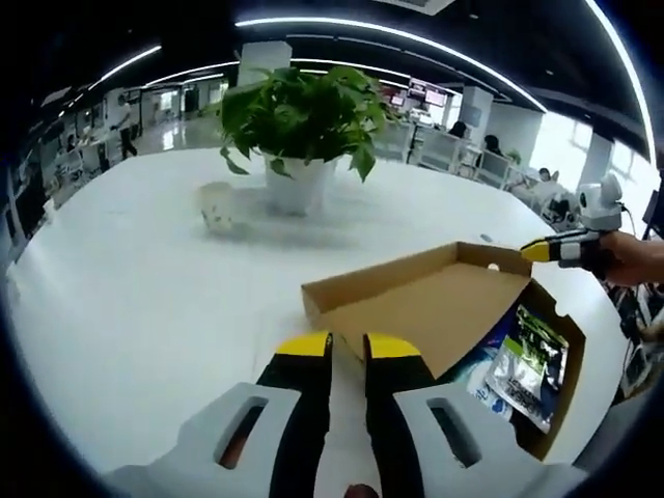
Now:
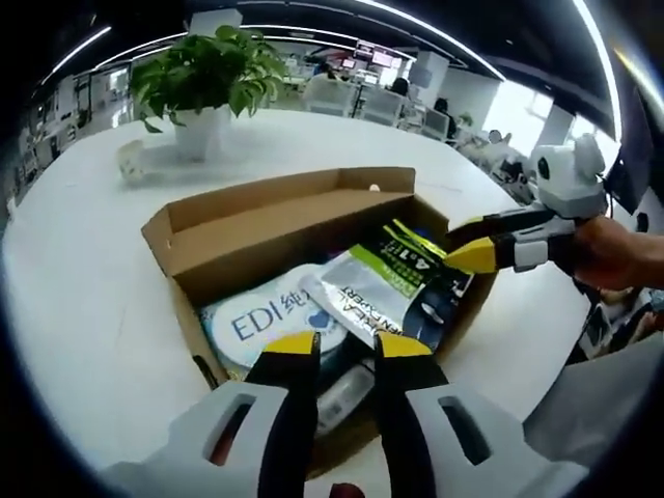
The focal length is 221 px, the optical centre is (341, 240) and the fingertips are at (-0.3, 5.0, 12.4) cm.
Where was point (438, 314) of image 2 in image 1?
[555, 384]
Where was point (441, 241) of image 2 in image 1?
[552, 321]
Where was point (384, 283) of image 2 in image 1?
[523, 364]
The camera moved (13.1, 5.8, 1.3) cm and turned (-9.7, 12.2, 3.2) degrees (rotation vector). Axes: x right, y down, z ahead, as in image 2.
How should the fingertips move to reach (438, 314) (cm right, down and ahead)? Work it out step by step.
In image 1: (555, 384)
Lens distortion: too large to triangulate
Depth ≈ 16.6 cm
Right of the camera ≈ 8.2 cm
Down from the camera ≈ 6.2 cm
From the fingertips = (right, down, depth) − fingertips = (8.2, 6.2, 16.6) − (-0.3, 5.0, 12.4) = (8.5, 1.2, 4.2) cm
Between the fingers? no
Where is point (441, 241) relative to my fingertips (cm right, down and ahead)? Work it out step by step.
In image 1: (552, 321)
Lens distortion: too large to triangulate
Depth ≈ 26.4 cm
Right of the camera ≈ 12.9 cm
Down from the camera ≈ 0.0 cm
From the fingertips = (right, down, depth) − fingertips = (12.9, 0.0, 26.4) − (-0.3, 5.0, 12.4) = (13.2, -5.0, 14.0) cm
Between the fingers? no
